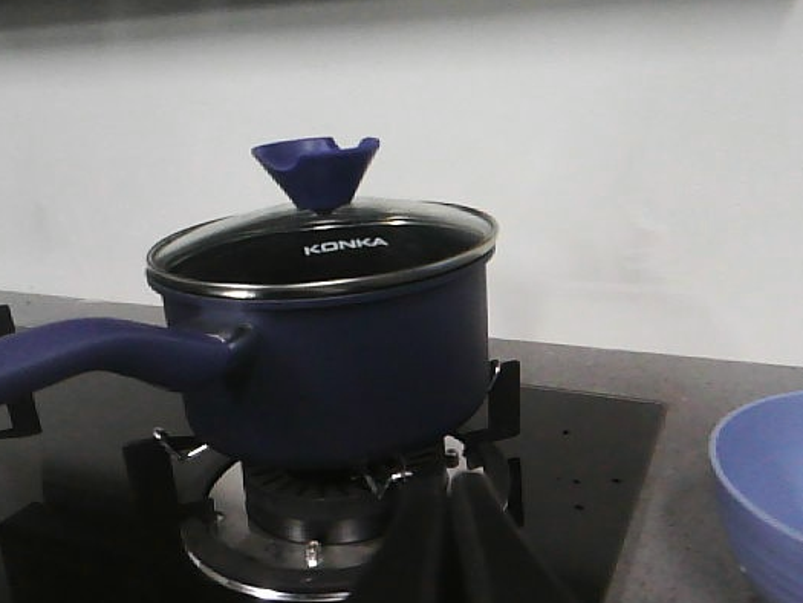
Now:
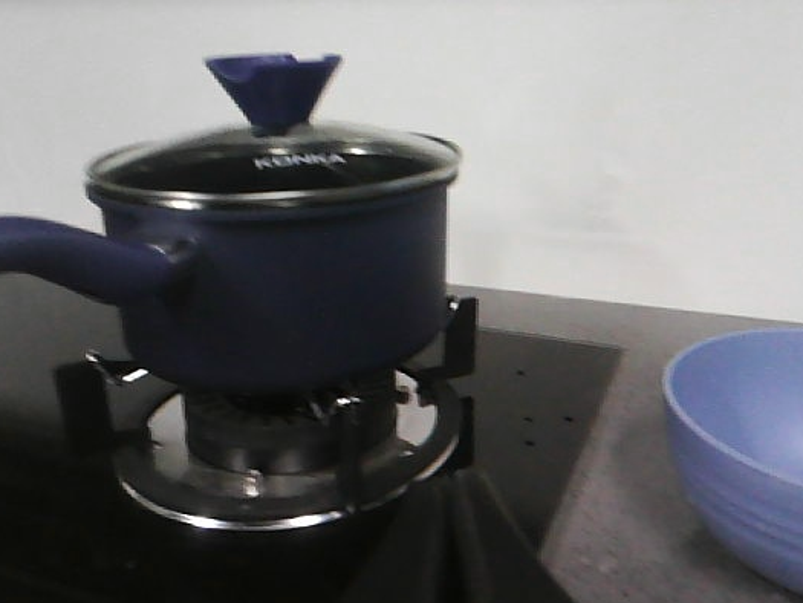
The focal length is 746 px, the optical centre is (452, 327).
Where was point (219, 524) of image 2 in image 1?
[282, 595]
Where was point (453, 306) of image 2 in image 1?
[495, 370]
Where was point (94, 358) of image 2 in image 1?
[159, 436]
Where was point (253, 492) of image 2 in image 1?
[312, 563]
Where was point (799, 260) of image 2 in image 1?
out of view
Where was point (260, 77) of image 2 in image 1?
[304, 165]
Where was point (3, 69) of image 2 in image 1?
[62, 149]
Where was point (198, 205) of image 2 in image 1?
[252, 294]
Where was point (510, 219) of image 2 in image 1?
[548, 274]
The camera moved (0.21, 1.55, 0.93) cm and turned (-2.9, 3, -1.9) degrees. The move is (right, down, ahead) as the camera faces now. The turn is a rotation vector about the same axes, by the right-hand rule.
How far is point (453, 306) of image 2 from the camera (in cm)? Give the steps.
Match in image 1: (495, 370)
Lens distortion: small
Corrected for the turn = (495, 370) rotated by (2.9, -3, 1.9) degrees = (455, 333)
Disparity in y = 333 - 306 = 27 px
Pixels from centre = 333 - 327 = 6 px
Depth = (focal length · move down - pixels from centre · move ahead) / disparity = (746 · 1.55 - 6 · 0.93) / 27 = (1156.3 - 5.58) / 27 = 1150.72 / 27 = 42.6 cm
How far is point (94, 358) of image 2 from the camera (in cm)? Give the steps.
Match in image 1: (159, 436)
Lens distortion: small
Corrected for the turn = (159, 436) rotated by (2.9, -3, 1.9) degrees = (112, 389)
Disparity in y = 389 - 358 = 31 px
Pixels from centre = 389 - 327 = 62 px
Depth = (focal length · move down - pixels from centre · move ahead) / disparity = (746 · 1.55 - 62 · 0.93) / 31 = (1156.3 - 57.66) / 31 = 1098.64 / 31 = 35.4 cm
